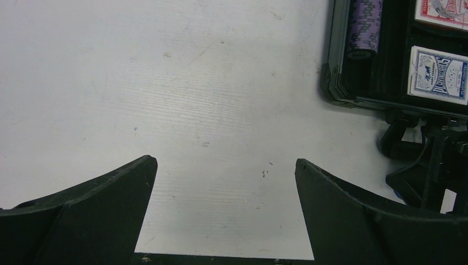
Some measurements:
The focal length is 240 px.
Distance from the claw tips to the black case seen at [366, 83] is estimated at 25 cm.
